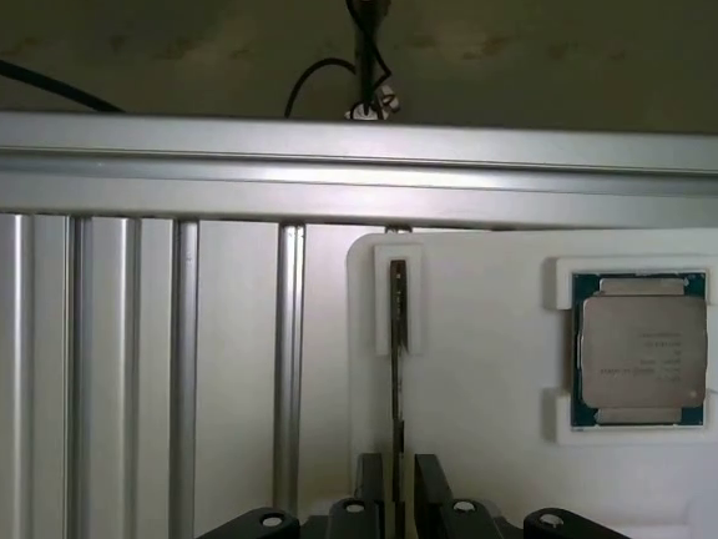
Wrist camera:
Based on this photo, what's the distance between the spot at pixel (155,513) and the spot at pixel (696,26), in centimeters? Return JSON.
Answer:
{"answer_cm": 133}
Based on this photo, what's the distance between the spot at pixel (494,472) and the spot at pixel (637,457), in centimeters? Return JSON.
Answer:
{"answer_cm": 5}
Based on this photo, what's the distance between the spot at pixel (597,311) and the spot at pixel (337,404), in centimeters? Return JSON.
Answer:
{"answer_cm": 10}
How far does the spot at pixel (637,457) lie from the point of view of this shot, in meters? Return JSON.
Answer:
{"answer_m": 0.17}
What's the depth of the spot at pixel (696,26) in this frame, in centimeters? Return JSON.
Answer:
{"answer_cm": 105}
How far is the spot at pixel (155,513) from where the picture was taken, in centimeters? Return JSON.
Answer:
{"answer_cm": 18}
